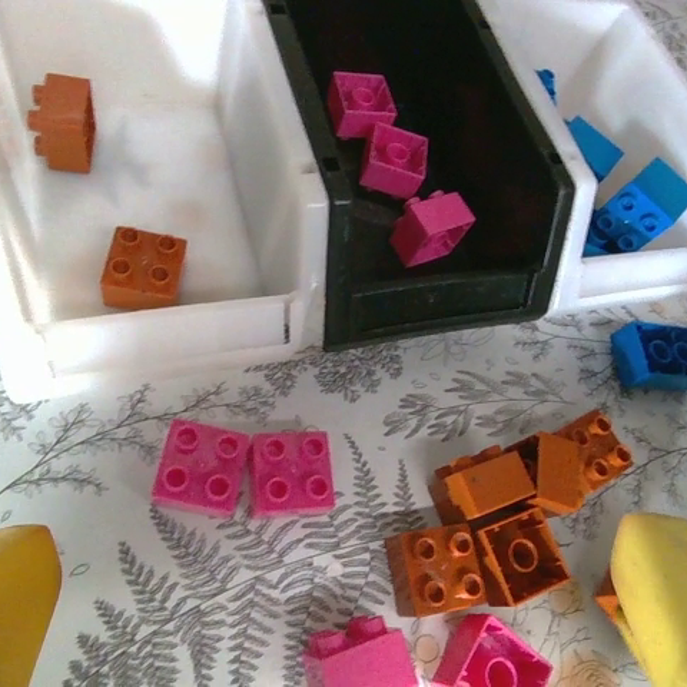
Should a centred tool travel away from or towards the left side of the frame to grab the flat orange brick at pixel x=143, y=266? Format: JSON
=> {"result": "towards"}
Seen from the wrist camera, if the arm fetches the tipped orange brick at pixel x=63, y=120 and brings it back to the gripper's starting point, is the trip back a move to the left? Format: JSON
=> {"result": "no"}
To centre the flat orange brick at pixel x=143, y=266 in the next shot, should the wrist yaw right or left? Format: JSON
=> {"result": "left"}
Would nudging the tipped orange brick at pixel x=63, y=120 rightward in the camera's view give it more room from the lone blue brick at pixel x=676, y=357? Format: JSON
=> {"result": "no"}
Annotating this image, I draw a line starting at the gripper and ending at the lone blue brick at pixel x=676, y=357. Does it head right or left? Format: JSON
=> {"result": "right"}
